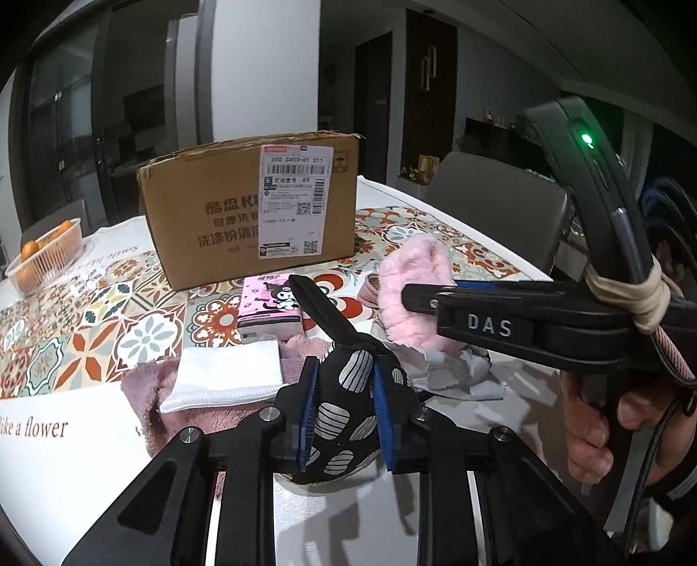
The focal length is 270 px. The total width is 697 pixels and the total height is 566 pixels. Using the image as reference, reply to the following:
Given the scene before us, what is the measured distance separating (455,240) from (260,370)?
0.35 m

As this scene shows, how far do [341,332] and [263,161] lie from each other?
202 millimetres

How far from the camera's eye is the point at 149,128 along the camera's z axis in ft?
7.20

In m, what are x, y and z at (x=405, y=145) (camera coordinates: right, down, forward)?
(0.590, -1.466, 2.271)

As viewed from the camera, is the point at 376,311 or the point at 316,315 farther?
the point at 376,311

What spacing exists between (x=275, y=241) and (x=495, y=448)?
27.1cm

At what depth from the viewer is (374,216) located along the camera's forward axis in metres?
0.46

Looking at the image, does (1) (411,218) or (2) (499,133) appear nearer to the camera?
(1) (411,218)

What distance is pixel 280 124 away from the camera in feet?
3.94

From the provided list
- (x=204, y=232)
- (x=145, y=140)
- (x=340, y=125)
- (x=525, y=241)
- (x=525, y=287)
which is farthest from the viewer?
(x=340, y=125)

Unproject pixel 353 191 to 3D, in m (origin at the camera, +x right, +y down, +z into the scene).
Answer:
(0.010, -0.114, 0.278)

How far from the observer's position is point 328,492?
121mm

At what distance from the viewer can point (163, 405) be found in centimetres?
10.9

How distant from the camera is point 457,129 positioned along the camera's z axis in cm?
231.9

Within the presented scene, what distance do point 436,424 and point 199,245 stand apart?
0.880 feet

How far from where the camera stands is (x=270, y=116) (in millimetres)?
1157

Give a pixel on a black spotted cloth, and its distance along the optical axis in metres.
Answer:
[344,392], 0.097 metres

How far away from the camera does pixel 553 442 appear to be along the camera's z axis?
130mm
